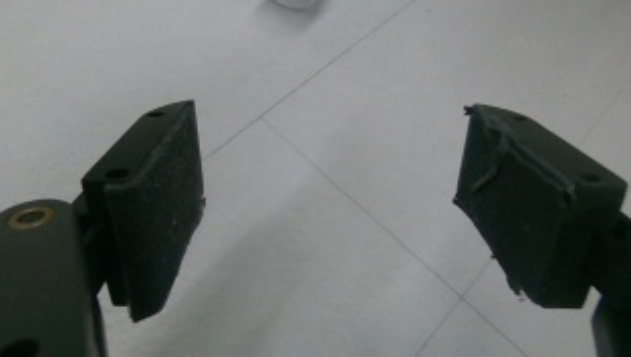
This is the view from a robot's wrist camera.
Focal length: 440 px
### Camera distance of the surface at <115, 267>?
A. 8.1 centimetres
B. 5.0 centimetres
A

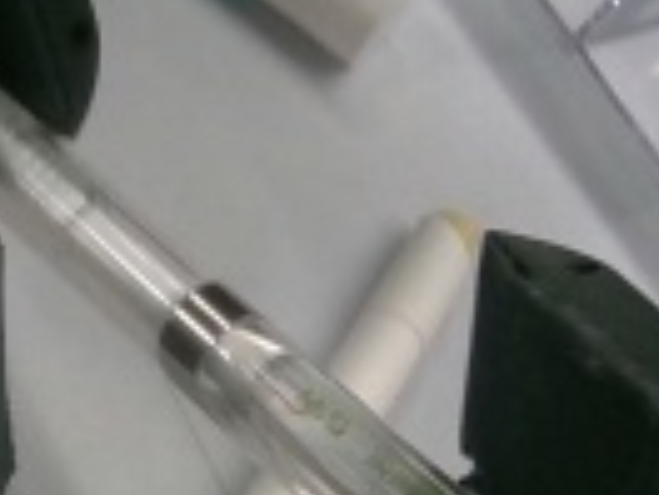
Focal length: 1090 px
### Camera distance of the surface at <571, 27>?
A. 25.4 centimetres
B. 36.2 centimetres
A

